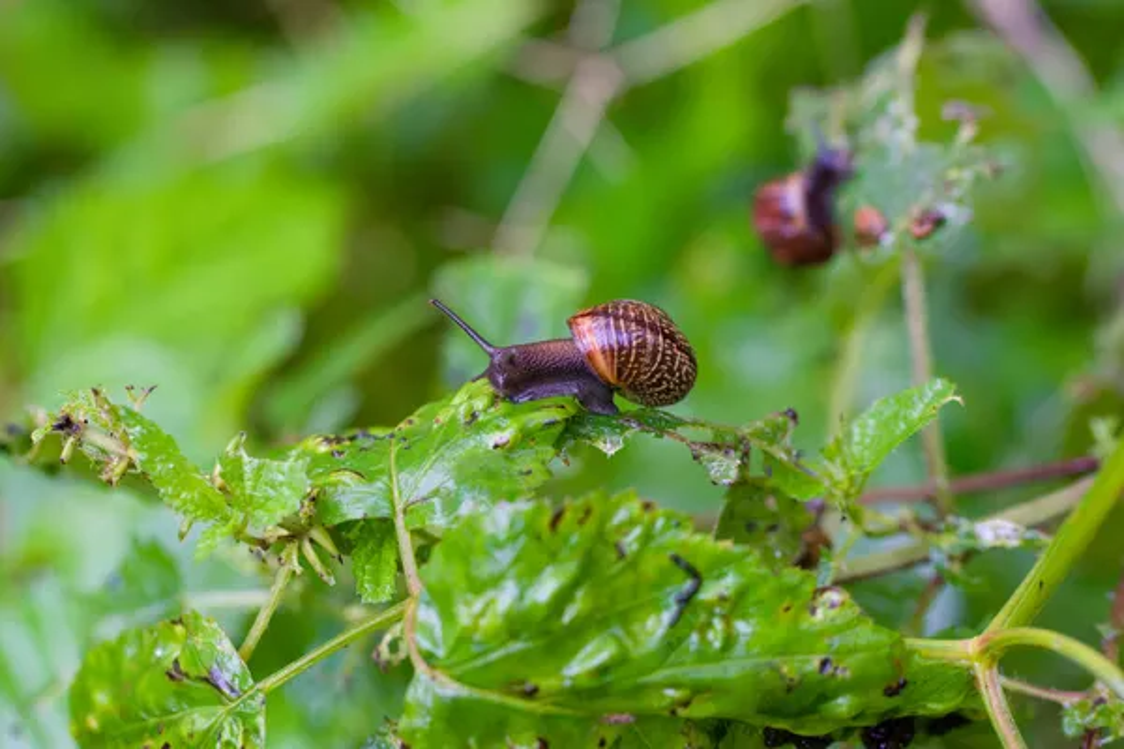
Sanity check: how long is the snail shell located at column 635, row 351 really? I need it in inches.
0.8in

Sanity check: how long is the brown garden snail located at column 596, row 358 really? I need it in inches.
1.5in

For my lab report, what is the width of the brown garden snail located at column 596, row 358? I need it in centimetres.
1.6cm

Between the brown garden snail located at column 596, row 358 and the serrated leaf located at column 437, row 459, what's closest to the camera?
The serrated leaf

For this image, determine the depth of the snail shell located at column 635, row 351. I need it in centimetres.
22.6cm

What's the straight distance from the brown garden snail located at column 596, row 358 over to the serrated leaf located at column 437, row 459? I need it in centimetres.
4.0cm

